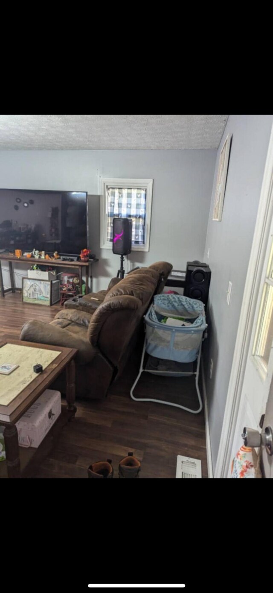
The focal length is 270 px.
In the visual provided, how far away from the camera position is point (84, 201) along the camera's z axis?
3.93 meters

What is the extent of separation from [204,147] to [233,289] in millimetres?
2921

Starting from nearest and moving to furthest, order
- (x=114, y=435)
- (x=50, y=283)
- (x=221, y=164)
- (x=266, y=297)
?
1. (x=266, y=297)
2. (x=114, y=435)
3. (x=221, y=164)
4. (x=50, y=283)

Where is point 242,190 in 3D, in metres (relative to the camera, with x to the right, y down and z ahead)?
(0.54, -0.54, 1.35)

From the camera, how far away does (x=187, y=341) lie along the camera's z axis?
183 cm

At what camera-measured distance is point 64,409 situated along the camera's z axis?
5.85ft

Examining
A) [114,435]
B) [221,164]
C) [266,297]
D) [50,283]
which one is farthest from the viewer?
[50,283]

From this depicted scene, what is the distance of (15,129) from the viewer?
10.5ft

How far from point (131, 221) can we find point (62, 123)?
5.01 ft

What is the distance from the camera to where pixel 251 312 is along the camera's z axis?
99cm

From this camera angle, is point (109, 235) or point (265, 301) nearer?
point (265, 301)

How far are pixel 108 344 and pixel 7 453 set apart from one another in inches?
31.9

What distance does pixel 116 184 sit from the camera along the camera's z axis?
13.2ft

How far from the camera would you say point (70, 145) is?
384 centimetres

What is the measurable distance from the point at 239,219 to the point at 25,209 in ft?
12.4

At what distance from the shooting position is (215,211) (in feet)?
8.82

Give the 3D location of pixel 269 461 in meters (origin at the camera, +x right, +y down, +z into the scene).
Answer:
(0.30, 0.38, 0.61)

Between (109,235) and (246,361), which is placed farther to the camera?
(109,235)

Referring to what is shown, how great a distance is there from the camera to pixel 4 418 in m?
1.11

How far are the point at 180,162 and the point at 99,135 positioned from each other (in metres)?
1.19

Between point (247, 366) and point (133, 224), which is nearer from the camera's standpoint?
point (247, 366)

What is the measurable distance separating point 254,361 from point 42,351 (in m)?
1.23

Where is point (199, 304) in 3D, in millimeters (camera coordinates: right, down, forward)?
(560, 73, 2354)
